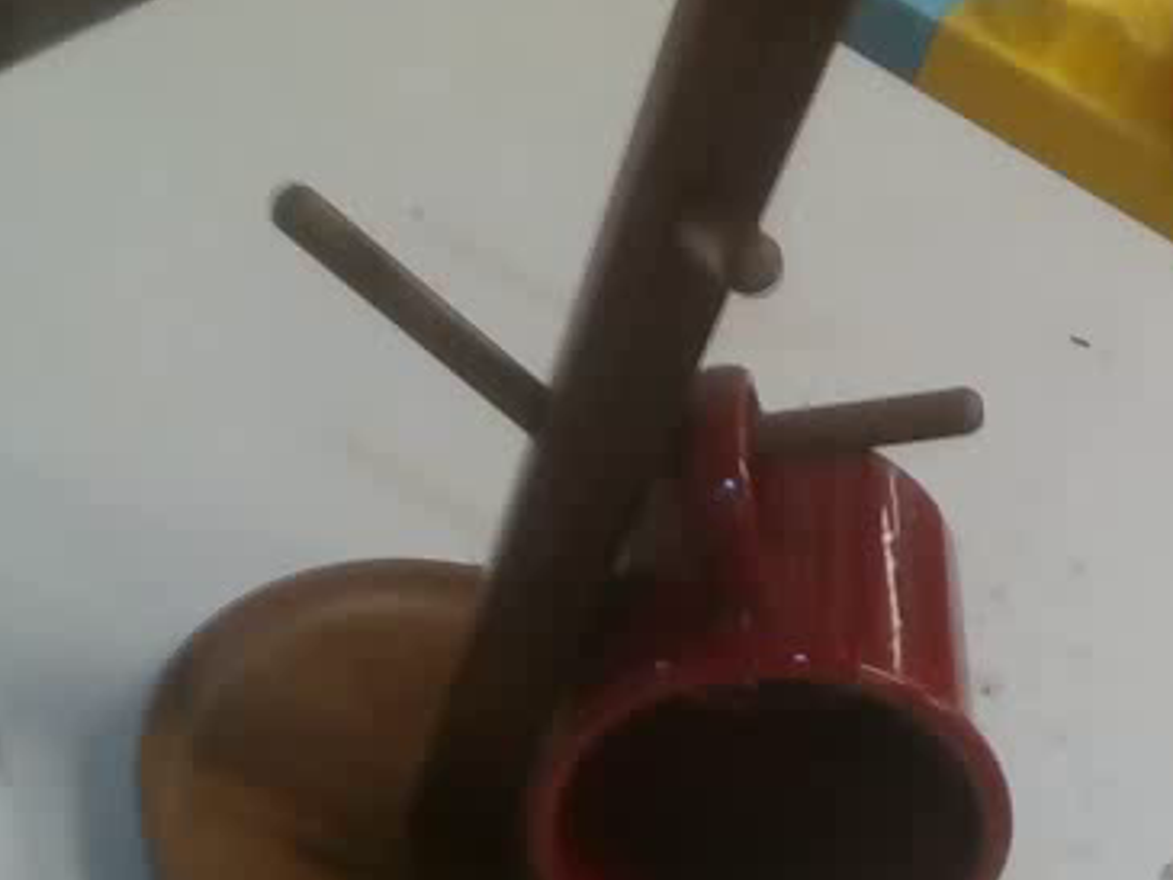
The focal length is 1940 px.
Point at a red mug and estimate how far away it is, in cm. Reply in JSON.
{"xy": [766, 798], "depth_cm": 46.4}
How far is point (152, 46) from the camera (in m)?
0.635
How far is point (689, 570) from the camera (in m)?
0.390
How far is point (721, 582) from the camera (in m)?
0.379
